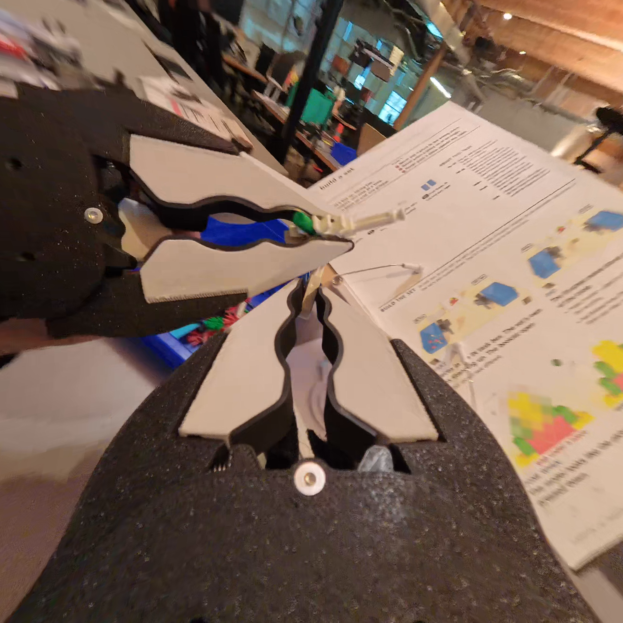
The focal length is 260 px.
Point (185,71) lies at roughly 111 centimeters from the camera.
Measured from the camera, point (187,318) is 11 centimeters away.
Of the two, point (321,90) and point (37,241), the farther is point (321,90).
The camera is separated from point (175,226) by 13 centimeters.
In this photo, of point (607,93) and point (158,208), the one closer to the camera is point (158,208).
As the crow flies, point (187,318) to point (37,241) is 5 centimeters.
